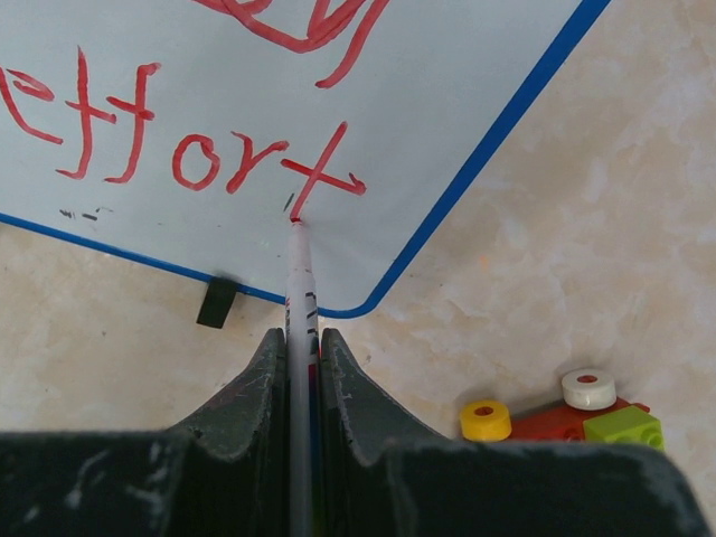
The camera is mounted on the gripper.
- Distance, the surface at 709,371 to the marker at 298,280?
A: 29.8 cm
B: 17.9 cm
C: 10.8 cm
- A
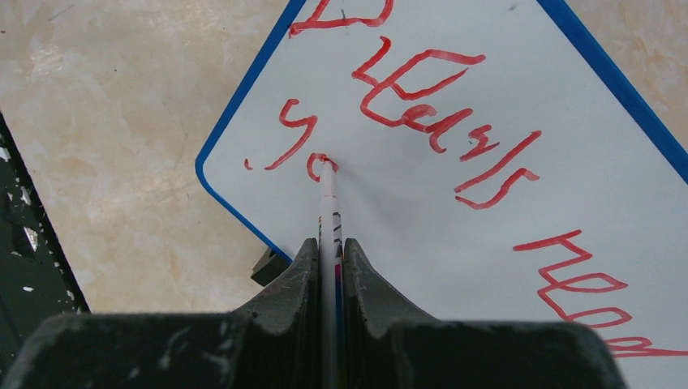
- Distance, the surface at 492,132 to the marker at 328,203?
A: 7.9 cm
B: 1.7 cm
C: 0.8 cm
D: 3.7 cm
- A
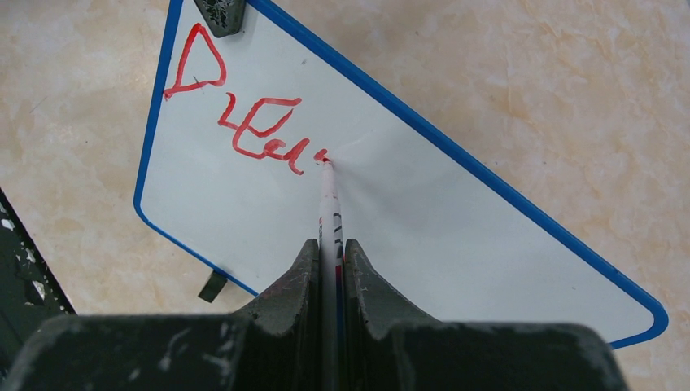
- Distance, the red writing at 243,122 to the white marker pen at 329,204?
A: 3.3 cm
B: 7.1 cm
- B
